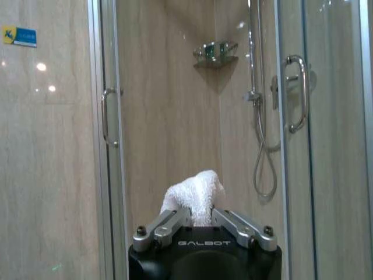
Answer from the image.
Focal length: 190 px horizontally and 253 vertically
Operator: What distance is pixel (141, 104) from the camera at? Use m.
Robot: 1.162
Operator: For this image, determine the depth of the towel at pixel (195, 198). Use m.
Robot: 0.182
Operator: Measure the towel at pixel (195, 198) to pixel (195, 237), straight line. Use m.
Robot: 0.049
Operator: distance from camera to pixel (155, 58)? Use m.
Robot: 1.215
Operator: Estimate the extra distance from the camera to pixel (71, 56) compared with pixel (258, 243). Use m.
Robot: 0.855
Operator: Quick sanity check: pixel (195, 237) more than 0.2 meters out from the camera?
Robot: no
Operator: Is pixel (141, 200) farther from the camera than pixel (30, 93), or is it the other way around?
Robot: pixel (141, 200)
